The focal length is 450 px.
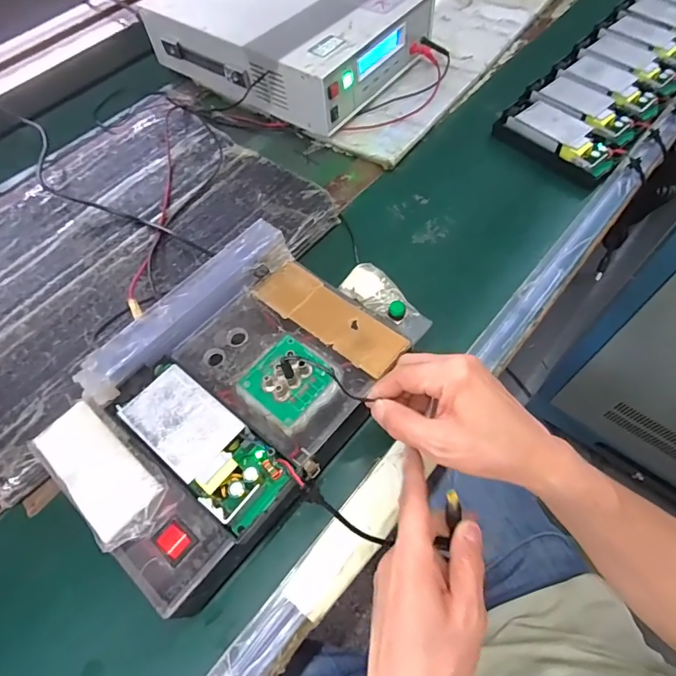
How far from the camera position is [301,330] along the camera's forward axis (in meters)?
0.442

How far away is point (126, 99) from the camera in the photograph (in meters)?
0.781

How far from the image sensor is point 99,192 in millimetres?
642

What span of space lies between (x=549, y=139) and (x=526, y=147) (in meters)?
0.030

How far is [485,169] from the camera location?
0.636m

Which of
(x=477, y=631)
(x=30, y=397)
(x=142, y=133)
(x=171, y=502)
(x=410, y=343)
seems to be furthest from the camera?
(x=142, y=133)

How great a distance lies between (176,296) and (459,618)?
0.353m

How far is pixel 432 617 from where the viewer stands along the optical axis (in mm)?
295

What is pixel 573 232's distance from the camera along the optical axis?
0.562 meters

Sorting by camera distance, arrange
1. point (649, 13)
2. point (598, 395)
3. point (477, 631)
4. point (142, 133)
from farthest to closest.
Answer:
1. point (598, 395)
2. point (649, 13)
3. point (142, 133)
4. point (477, 631)

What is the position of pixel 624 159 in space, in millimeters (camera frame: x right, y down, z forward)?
(393, -244, 605)

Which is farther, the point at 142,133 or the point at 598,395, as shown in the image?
the point at 598,395

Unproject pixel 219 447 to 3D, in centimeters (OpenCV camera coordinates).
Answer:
(-9.2, 8.6, 35.2)

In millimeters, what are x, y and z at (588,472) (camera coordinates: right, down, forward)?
(182, 98, 321)

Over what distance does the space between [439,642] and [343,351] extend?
23.8 cm

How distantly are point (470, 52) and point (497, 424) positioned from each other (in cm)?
73.8

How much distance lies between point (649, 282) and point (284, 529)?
704 mm

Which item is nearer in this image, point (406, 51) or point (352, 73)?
point (352, 73)

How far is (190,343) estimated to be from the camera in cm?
44.3

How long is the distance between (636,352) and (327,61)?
2.512ft

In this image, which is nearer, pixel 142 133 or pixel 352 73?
pixel 352 73

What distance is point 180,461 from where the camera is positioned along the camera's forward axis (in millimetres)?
346

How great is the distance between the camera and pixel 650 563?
0.323m
